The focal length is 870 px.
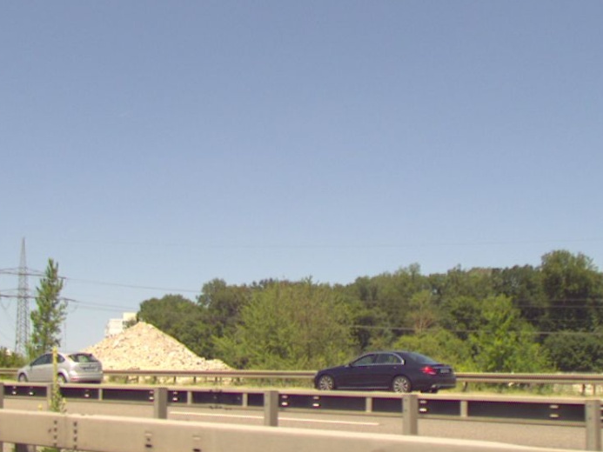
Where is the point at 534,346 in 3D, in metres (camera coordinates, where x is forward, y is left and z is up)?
(50.41, -13.30, -6.80)

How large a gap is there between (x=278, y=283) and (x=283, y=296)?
2.46 meters

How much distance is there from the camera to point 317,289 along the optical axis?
7384 centimetres

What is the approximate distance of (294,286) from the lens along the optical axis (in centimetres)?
7133

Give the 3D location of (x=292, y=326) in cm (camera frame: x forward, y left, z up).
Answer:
(6734, 71, -766)

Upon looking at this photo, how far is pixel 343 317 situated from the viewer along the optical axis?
7278 cm

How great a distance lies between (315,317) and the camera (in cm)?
6931

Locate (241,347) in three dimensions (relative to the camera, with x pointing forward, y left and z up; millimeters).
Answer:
(68477, 4819, -9481)

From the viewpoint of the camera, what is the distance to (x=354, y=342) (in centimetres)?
7254

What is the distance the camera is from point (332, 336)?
73463mm

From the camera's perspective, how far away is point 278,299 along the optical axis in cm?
6938

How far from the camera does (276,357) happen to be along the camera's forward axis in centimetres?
6442

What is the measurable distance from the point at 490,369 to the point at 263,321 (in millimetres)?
44704

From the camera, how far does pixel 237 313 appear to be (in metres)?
68.7
